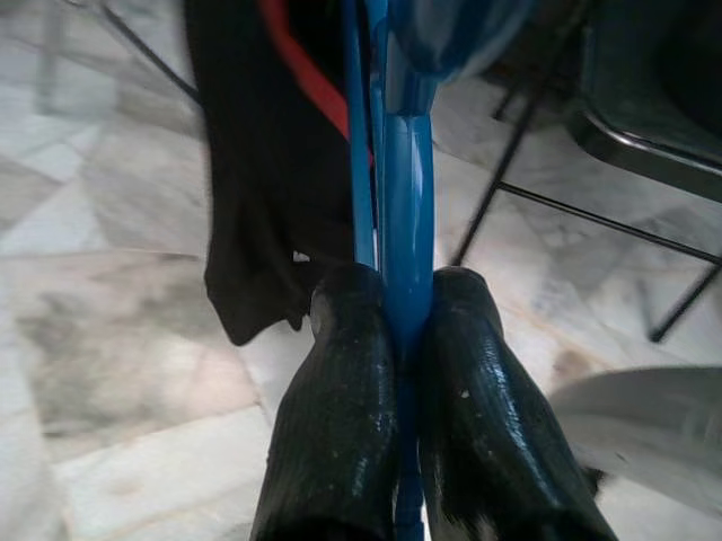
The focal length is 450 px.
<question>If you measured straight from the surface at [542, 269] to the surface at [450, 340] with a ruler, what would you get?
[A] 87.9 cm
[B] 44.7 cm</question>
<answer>A</answer>
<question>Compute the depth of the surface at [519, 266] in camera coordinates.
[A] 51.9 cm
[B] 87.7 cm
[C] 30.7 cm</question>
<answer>B</answer>
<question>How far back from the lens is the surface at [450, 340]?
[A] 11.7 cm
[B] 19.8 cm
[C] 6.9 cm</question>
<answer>C</answer>
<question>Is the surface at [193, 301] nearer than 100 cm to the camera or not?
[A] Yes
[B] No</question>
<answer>A</answer>
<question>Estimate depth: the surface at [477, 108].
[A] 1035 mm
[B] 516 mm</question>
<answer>A</answer>
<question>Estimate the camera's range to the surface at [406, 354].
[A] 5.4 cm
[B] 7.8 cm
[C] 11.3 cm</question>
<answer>B</answer>
